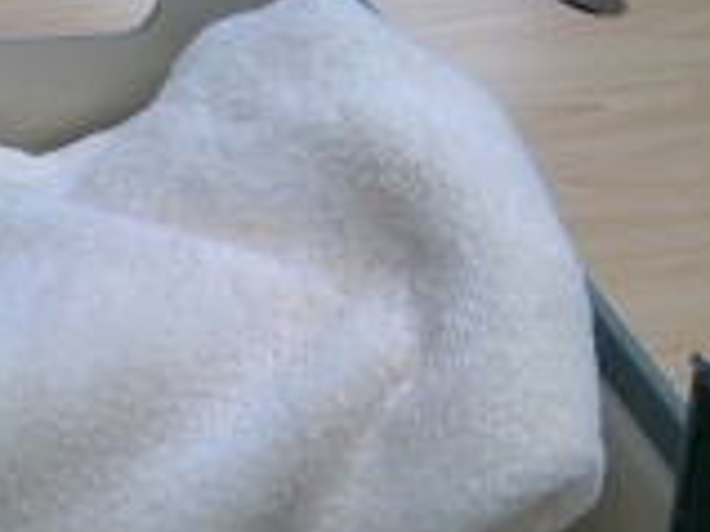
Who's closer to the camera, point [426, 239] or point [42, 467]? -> Point [42, 467]
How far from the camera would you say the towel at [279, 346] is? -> 205 mm
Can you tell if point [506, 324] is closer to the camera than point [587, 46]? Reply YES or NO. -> YES
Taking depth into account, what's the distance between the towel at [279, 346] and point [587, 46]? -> 390 mm
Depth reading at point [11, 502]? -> 176 mm
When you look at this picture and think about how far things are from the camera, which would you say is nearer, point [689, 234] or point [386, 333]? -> Point [386, 333]
